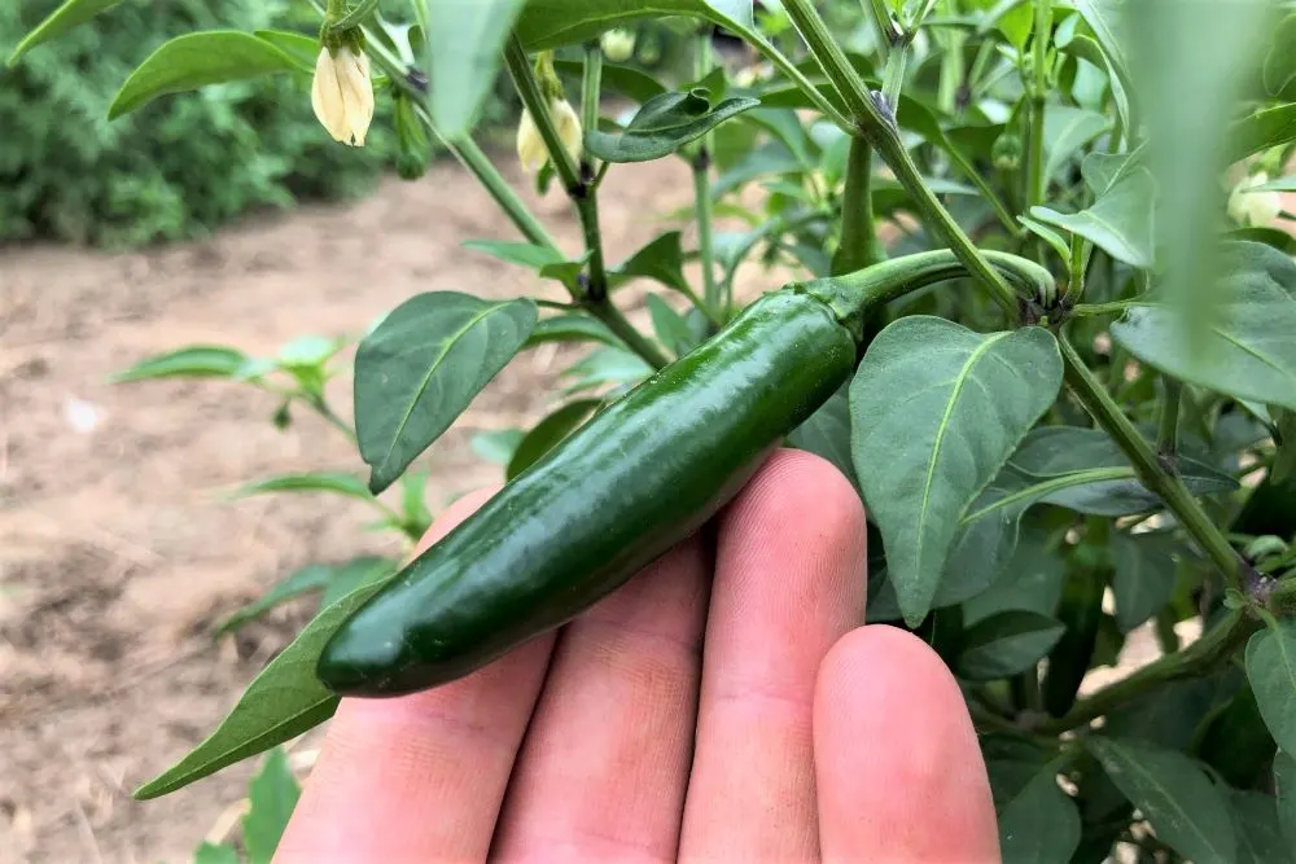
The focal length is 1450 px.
<question>How far away from the viewer does point (x=1178, y=185) sit?</question>
<answer>approximately 10.3 centimetres</answer>
<question>Camera-to-green serrano pepper range?</question>
<answer>approximately 19.0 centimetres</answer>
<question>Would you say the green leaf at (x=941, y=433) lies more than 10 centimetres from where the camera is?</question>
<answer>yes</answer>
